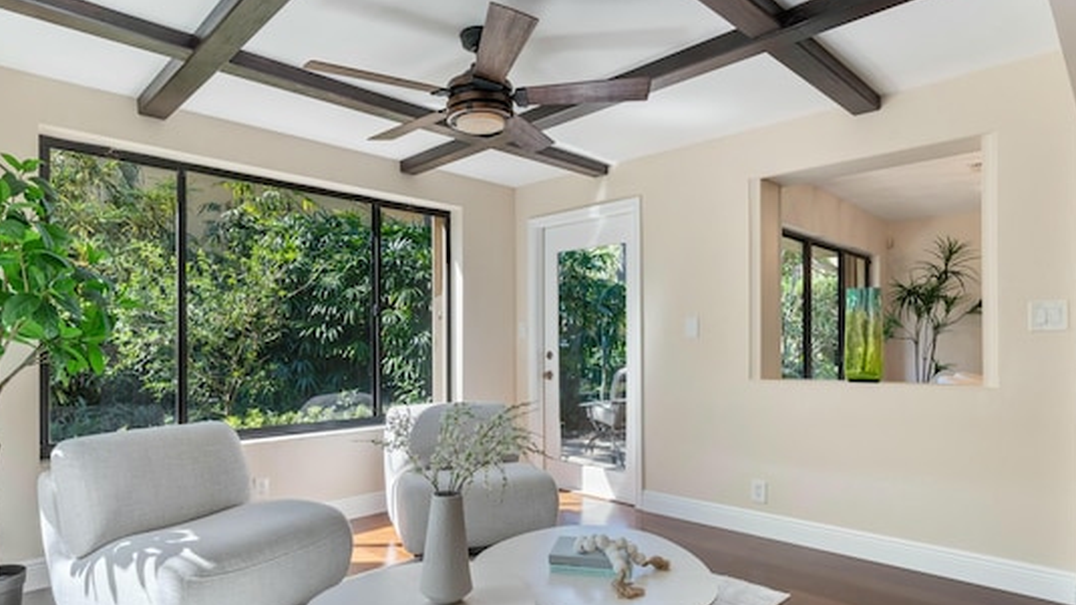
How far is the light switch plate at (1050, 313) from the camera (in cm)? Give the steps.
Edge pixels: (1028, 315), (1068, 315)
Physical span ≈ 18.3 cm
Span in pixels = 1068 - 1028 = 40 px
Focal length ≈ 630 px
Depth = focal length × physical span / span in pixels = 630 × 18.3 / 40 = 288.2 cm
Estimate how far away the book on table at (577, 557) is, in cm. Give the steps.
Edge pixels: (548, 559), (612, 565)
Physical span ≈ 23.7 cm
Span in pixels = √((612 - 548)² + (565 - 559)²) = 64 px
Depth = focal length × physical span / span in pixels = 630 × 23.7 / 64 = 233.3 cm
